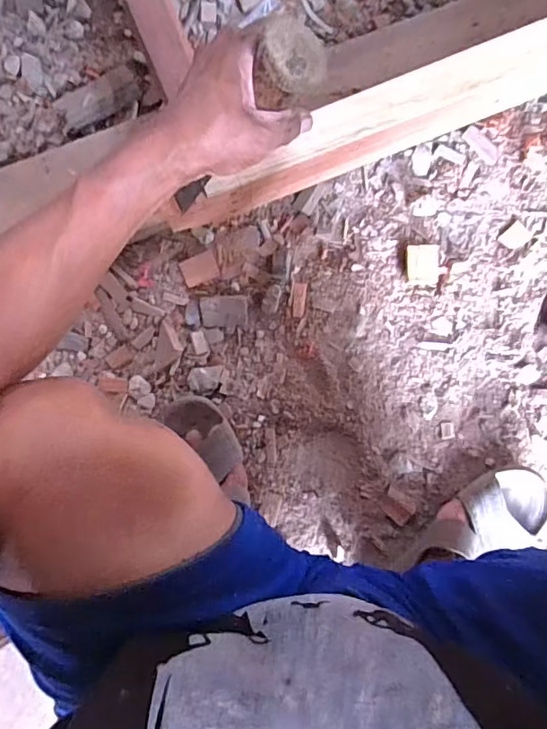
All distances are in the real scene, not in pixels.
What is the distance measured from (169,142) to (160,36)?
25.5cm

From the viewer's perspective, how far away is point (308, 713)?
28.5cm

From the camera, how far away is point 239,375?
0.679 metres

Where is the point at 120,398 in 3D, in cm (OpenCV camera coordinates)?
(-19.8, 4.5, 67.8)

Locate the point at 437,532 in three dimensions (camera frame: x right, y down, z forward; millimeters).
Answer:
(214, 220, 686)

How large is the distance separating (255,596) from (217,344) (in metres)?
0.362

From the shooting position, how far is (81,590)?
0.307 m

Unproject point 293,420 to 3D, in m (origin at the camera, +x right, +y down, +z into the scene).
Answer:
(0.027, 0.074, 0.690)

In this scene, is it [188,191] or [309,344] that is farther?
[309,344]

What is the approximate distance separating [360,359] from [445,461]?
0.587 ft

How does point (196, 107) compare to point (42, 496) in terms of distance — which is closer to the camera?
point (42, 496)

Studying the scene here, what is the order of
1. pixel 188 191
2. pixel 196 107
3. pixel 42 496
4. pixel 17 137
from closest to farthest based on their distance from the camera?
1. pixel 42 496
2. pixel 196 107
3. pixel 188 191
4. pixel 17 137

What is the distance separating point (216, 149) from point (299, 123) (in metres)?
0.082

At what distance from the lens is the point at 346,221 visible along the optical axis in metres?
0.696

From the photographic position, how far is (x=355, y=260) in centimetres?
69.5

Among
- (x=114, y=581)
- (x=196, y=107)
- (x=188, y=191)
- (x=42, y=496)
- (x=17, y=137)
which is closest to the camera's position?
(x=42, y=496)

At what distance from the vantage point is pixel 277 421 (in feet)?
2.262

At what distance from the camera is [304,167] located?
0.556 m

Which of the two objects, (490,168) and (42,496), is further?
(490,168)

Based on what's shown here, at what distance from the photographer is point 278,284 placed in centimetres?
68.4

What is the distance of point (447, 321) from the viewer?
0.707 metres

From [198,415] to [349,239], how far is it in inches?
11.97

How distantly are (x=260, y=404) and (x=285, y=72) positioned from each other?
414mm
